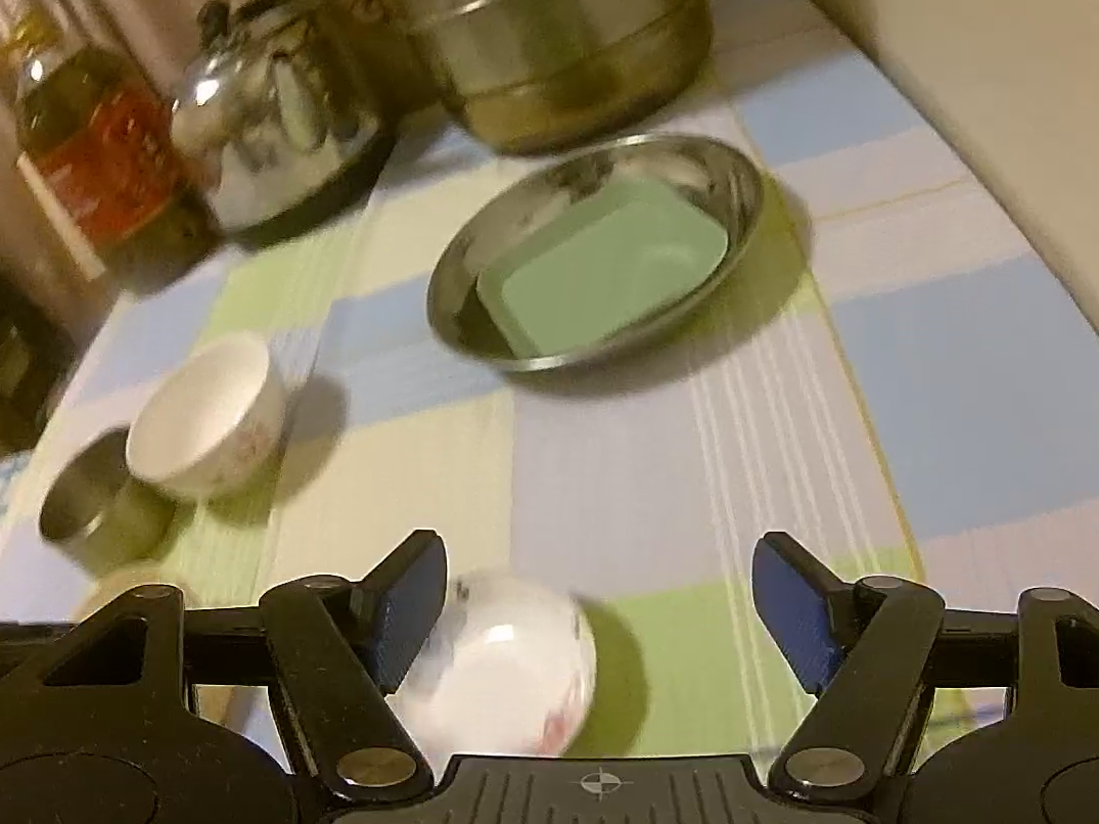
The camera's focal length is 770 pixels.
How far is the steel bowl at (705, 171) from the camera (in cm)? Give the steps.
True span ≈ 21.0 cm
Opposite edges: (430, 326), (764, 186)
Span in pixels = sqrt((764 - 430)^2 + (326 - 186)^2) = 362 px
Distance = focal length * true span / span in pixels = 770 * 21.0 / 362 = 44.7 cm
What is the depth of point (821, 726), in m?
0.06
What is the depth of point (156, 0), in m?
1.40
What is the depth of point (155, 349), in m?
0.67
